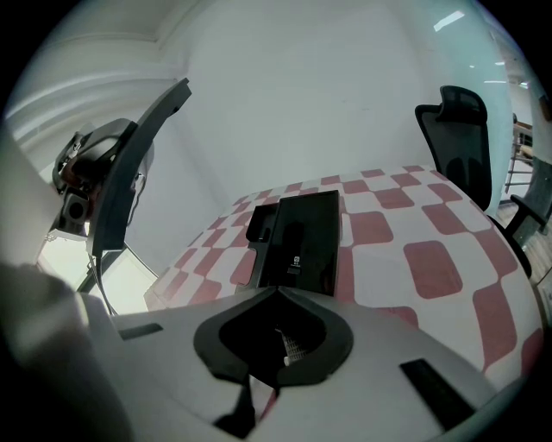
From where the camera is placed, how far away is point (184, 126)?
1032 millimetres

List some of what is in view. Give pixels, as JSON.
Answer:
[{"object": "red-and-white checked cloth", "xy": [430, 258]}, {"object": "handset", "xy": [129, 164]}, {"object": "black office chair", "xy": [457, 129]}]

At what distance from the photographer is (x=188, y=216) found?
1249 millimetres

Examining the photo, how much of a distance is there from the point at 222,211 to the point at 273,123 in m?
1.220

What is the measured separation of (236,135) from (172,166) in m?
0.780

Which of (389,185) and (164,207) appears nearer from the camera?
(389,185)

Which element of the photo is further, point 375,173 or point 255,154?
point 255,154

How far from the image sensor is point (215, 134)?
101.4cm

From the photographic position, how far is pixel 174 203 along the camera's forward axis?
3.676 feet

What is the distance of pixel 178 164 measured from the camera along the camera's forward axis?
3.785 ft

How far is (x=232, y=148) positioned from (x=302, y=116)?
66.9 centimetres

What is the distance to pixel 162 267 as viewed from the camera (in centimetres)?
94.7

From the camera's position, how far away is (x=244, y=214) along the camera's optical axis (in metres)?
0.453

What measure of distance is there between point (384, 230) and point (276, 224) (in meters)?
0.179

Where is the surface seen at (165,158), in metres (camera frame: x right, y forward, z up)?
(-1.164, 1.012, 0.642)

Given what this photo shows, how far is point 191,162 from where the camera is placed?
4.175 ft

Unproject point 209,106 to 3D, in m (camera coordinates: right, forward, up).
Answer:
(-0.614, 0.853, 1.014)

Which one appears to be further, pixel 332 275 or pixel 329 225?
pixel 329 225
